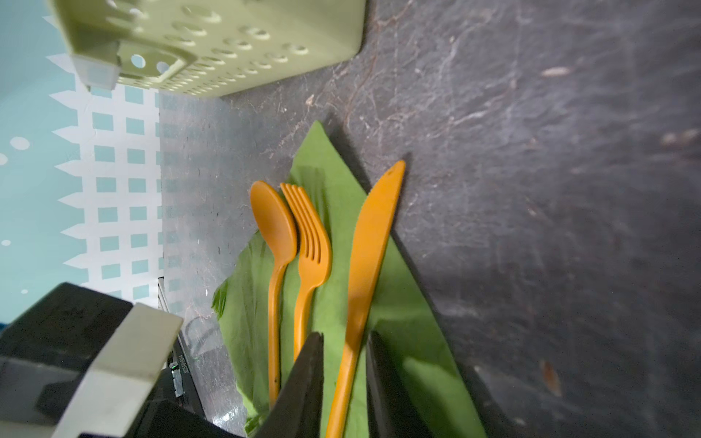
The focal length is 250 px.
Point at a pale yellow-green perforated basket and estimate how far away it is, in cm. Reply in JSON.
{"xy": [212, 41], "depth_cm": 9.0}
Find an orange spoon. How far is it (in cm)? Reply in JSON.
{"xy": [272, 223], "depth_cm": 13.6}
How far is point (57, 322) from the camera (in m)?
0.082
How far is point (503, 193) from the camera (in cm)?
6.5
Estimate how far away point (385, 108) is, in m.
0.091
